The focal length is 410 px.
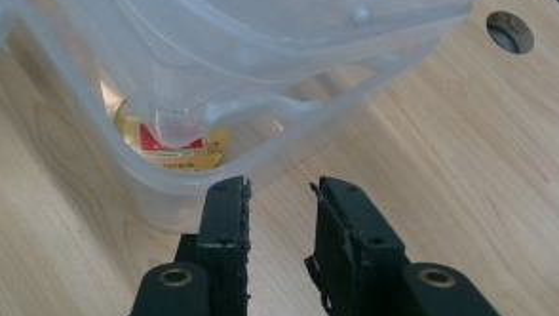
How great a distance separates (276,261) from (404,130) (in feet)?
0.483

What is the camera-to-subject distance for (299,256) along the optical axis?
262mm

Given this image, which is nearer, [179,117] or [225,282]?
[225,282]

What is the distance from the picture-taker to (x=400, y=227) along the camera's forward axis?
290 mm

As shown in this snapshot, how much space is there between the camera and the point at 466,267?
29.1 centimetres

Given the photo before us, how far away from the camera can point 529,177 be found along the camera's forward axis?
340mm

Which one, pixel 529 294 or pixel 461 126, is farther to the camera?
pixel 461 126

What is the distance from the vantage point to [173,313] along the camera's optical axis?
0.195ft

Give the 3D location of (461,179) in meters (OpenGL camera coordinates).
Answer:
(0.136, -0.017, -0.321)

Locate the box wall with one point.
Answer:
[158,193]

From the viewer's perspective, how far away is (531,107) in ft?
1.226

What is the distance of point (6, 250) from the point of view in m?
0.215

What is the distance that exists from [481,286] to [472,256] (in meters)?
0.021

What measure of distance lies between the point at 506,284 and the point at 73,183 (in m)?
0.297

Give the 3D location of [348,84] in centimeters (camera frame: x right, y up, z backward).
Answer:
(5.3, 5.6, -33.0)

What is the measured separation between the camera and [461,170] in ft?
1.066

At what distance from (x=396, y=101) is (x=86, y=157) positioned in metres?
0.233

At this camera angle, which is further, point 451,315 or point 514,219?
point 514,219
